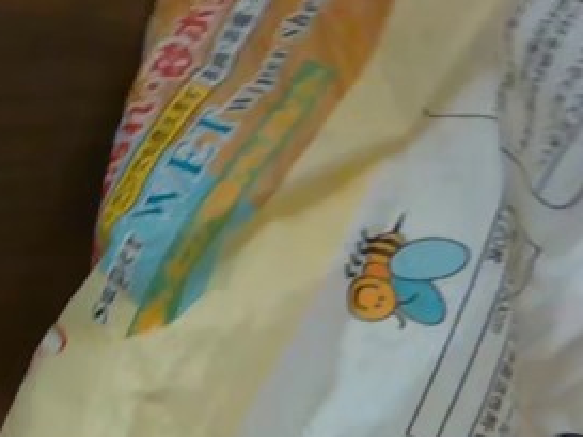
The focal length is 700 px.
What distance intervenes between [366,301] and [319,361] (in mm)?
10

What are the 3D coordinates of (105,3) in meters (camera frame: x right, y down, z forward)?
(-0.035, -0.040, 0.128)

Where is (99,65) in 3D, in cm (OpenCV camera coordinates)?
(-3.6, -2.9, 12.7)

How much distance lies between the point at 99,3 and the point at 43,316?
0.059m

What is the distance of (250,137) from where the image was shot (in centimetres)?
9.8

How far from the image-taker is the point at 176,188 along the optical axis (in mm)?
95

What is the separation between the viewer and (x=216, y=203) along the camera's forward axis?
0.094m

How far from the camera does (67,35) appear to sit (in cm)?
12.3

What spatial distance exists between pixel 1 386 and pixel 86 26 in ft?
0.222

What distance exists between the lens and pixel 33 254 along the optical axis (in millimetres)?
120

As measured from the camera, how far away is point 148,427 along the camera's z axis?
0.083m

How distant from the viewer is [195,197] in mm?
94

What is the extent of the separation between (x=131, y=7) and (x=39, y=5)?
18mm

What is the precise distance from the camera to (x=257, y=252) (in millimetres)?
92

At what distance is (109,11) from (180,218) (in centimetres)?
5.5

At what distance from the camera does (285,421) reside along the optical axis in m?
0.084

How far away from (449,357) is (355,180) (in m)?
0.026

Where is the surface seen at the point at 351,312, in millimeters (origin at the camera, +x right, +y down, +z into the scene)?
(7, 12, 90)
